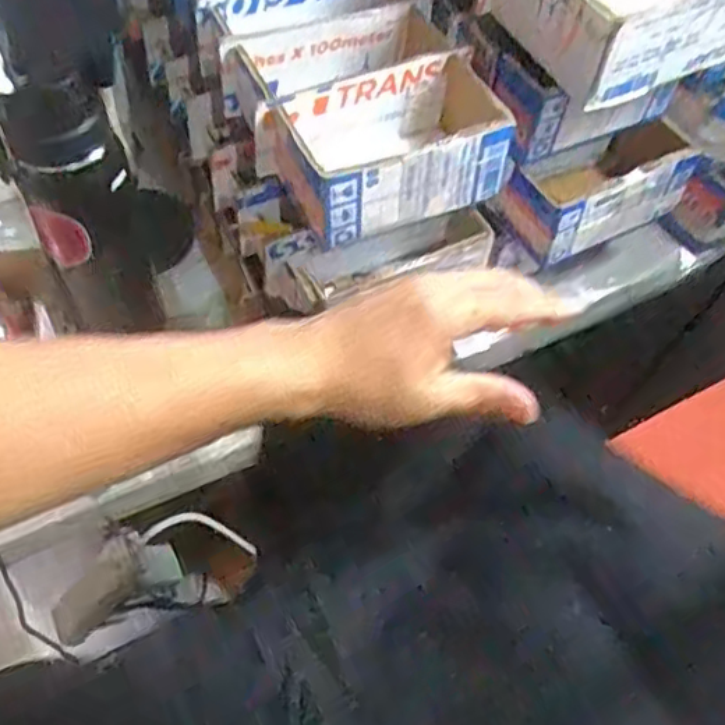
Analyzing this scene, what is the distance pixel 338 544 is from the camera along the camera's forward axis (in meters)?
0.516

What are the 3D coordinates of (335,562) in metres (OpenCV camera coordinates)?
(-0.017, 0.123, 0.508)

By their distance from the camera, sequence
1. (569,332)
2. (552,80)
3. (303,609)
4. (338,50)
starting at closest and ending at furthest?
(303,609) < (552,80) < (338,50) < (569,332)

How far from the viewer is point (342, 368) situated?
403mm

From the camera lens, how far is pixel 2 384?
341 millimetres

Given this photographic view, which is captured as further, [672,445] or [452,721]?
[672,445]

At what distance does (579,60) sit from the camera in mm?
569

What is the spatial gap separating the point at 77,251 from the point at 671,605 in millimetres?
462

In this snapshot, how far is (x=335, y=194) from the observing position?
1.755 ft

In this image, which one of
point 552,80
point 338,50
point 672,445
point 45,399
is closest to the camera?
point 45,399

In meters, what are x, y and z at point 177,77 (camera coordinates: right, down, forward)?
(-0.179, -0.277, 0.761)

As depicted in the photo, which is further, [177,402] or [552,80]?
[552,80]

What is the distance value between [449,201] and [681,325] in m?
0.409

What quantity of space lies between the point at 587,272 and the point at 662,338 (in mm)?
148

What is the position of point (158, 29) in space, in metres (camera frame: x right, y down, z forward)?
(-0.197, -0.321, 0.754)

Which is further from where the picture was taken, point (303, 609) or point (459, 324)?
point (303, 609)

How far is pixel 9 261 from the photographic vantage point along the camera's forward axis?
68.4cm

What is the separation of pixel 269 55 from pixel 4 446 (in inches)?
15.59

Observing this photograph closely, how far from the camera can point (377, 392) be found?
41.4 cm

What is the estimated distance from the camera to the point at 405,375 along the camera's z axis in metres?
0.413

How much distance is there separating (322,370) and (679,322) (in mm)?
604

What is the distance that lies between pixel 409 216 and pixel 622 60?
0.185 m

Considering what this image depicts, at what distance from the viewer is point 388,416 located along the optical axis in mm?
424
